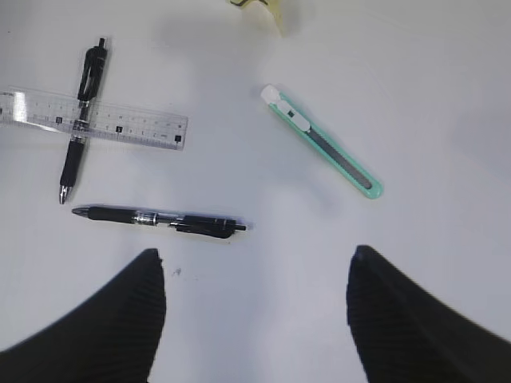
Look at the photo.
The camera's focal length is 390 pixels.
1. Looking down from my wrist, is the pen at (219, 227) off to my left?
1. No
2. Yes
2.
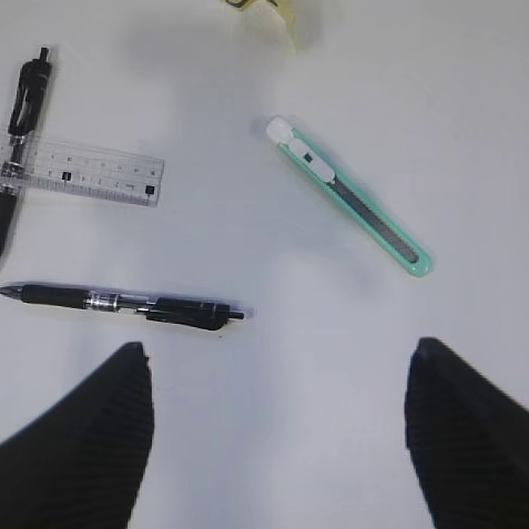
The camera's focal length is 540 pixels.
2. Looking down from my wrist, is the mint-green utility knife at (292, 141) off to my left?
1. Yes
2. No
2.
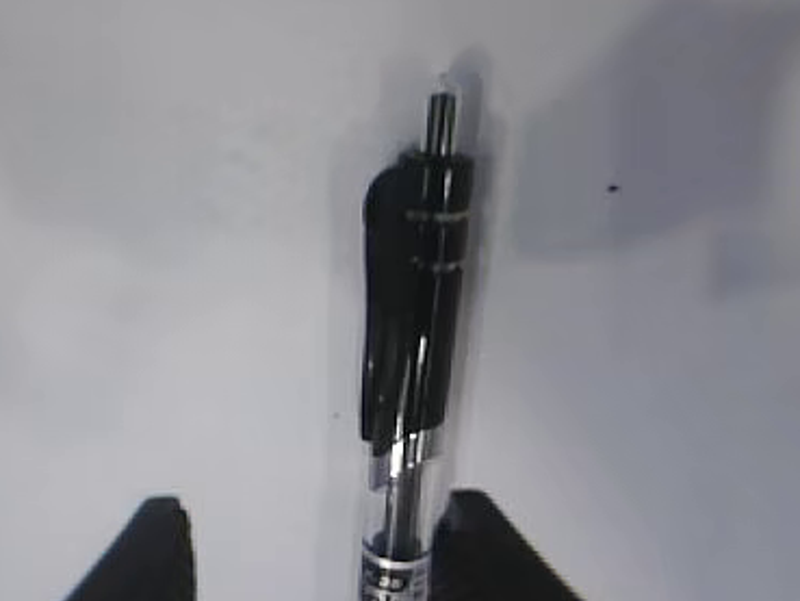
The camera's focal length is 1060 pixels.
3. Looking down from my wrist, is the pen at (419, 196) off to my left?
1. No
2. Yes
1.
